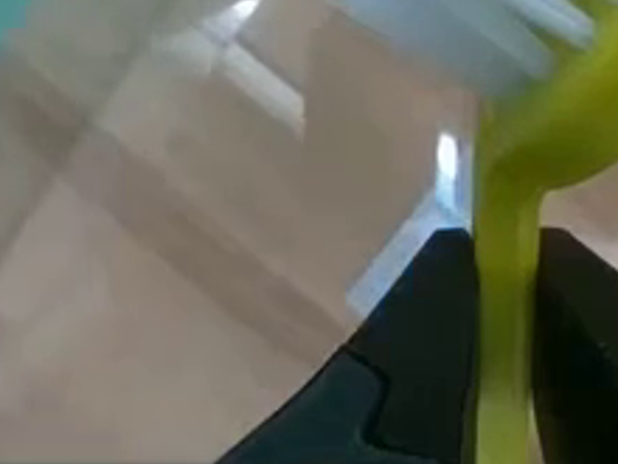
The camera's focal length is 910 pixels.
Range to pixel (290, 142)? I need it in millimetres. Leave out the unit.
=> 164
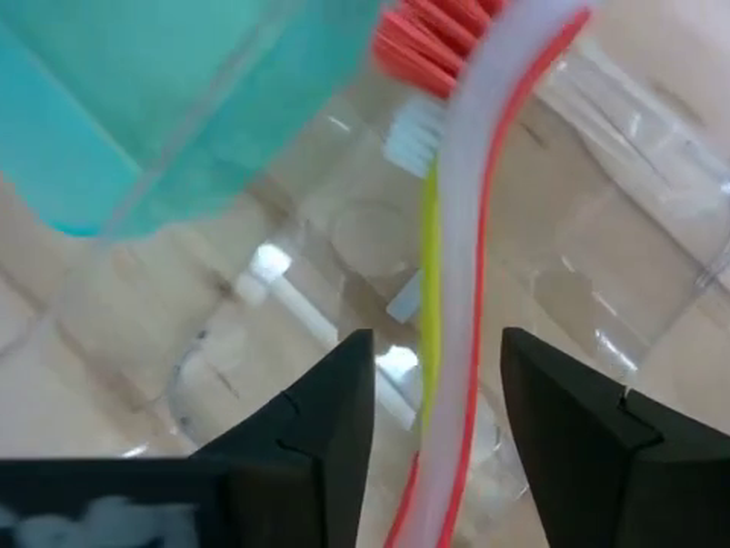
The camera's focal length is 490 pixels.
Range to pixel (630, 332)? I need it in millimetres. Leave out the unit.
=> 189
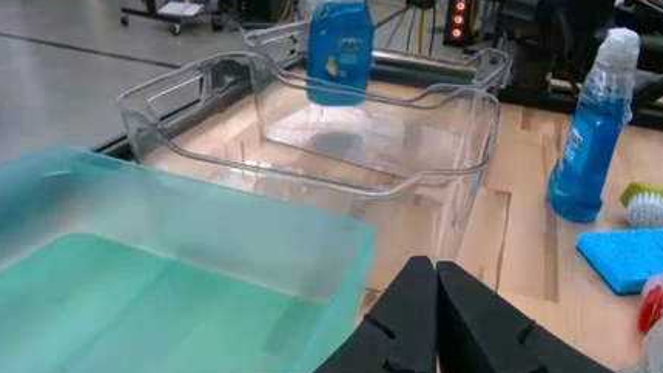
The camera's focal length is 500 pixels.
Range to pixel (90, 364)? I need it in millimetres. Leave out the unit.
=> 303
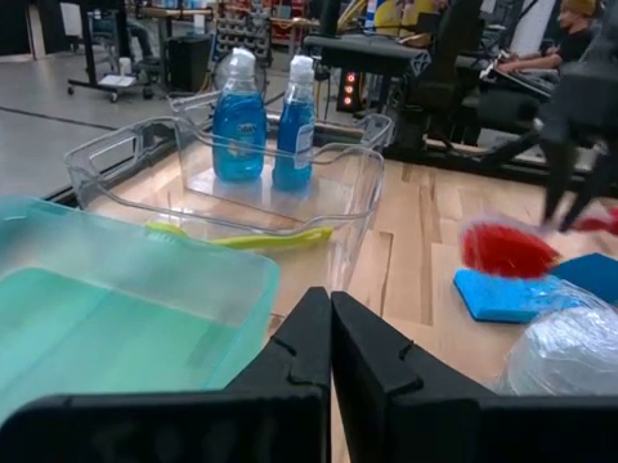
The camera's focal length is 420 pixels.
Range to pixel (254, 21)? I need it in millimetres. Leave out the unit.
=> 3473
